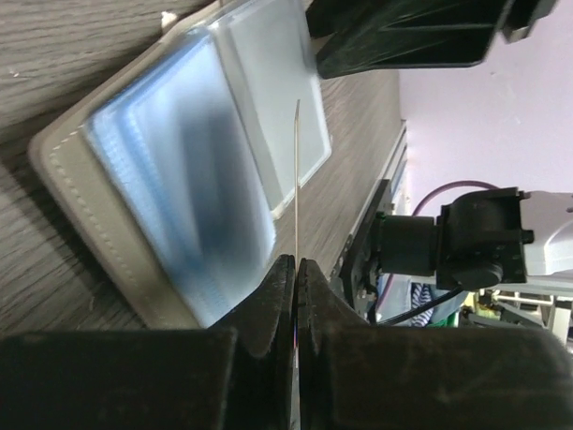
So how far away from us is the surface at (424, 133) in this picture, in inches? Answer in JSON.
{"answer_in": 26.0}

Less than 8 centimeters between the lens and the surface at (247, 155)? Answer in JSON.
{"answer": false}

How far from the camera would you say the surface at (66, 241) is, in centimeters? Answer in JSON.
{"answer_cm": 10.6}

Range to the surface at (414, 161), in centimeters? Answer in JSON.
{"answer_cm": 69.2}

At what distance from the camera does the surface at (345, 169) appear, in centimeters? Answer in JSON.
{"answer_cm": 35.0}

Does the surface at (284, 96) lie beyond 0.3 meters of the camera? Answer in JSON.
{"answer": false}

